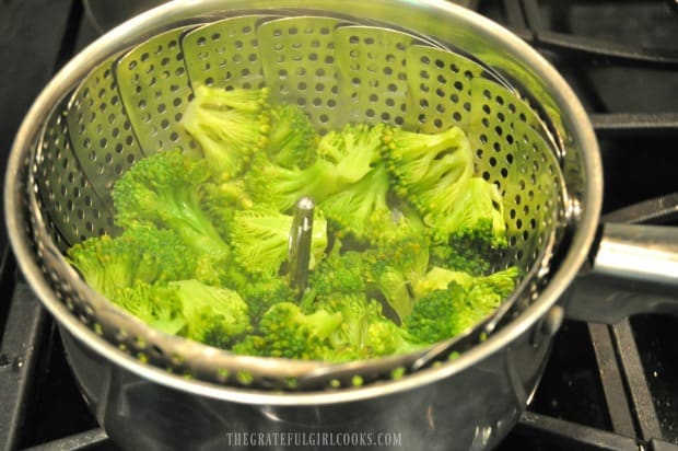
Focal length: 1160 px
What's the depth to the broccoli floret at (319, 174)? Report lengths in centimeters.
40.9

